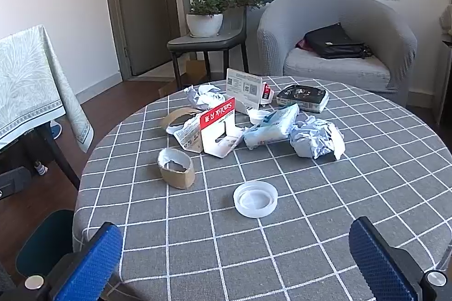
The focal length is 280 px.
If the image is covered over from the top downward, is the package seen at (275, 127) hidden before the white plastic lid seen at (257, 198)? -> yes
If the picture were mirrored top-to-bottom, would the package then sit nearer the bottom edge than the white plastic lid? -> yes
